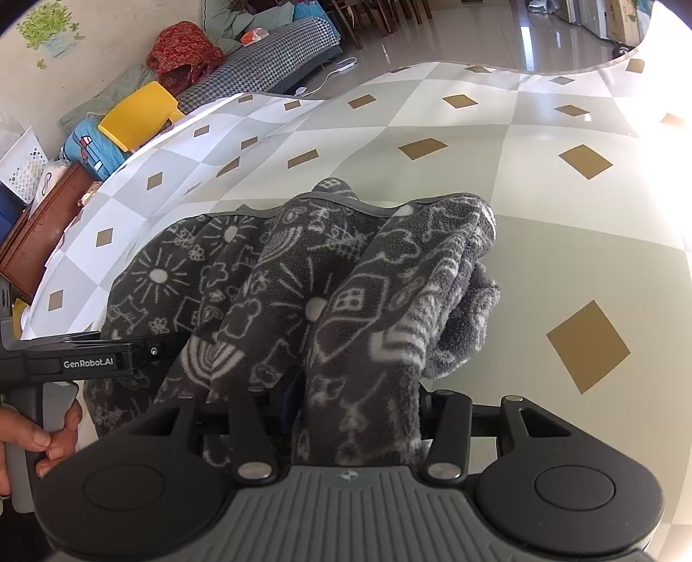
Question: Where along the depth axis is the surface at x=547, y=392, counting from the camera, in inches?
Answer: Relative to the camera, the surface at x=547, y=392 sits at a depth of 5.7 in.

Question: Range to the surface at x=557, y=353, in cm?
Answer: The z-distance from the camera to the surface at x=557, y=353 is 15.4 cm.

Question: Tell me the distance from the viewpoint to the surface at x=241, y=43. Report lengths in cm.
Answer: Relative to the camera, the surface at x=241, y=43 sits at a depth of 140.7 cm.

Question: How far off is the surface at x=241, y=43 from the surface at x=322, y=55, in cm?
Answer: The distance of the surface at x=322, y=55 from the surface at x=241, y=43 is about 51.7 cm.

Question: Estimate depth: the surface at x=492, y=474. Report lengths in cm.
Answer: The distance from the camera to the surface at x=492, y=474 is 5.2 cm.

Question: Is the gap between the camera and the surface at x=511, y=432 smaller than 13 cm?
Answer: yes

